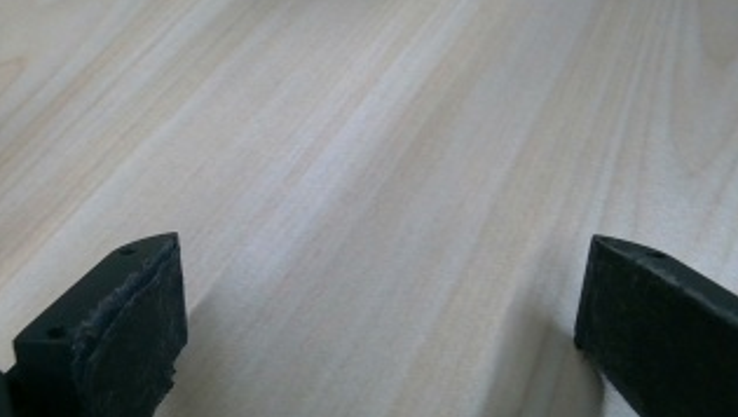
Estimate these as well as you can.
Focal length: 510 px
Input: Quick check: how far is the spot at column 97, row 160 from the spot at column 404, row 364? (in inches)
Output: approx. 3.5 inches
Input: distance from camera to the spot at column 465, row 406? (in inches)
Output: approx. 4.0 inches
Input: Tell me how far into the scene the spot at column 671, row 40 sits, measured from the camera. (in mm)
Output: approx. 156 millimetres
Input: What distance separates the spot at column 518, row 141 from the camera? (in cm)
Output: approx. 13.4 centimetres
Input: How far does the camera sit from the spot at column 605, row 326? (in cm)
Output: approx. 8.5 centimetres
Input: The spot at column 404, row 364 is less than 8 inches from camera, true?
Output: yes
